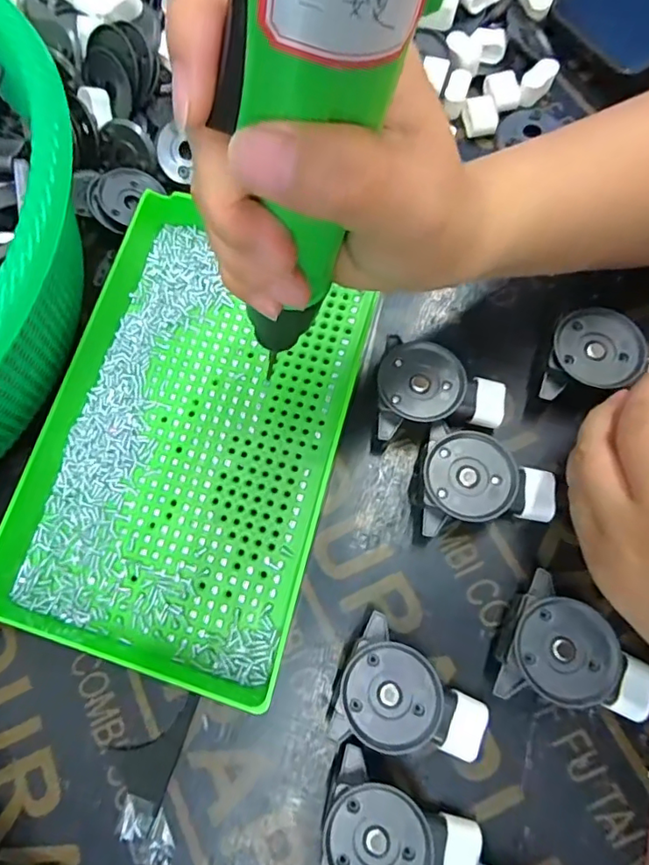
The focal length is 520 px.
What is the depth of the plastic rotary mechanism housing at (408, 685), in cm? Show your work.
Opposite edges: (341, 674), (489, 722)
Actual size ≈ 7.1 cm
Size in the image = √((489 − 341)² + (722 − 674)²) = 156 px
Distance = focal length × actual size / size in the image = 520 × 7.1 / 156 = 23.7 cm
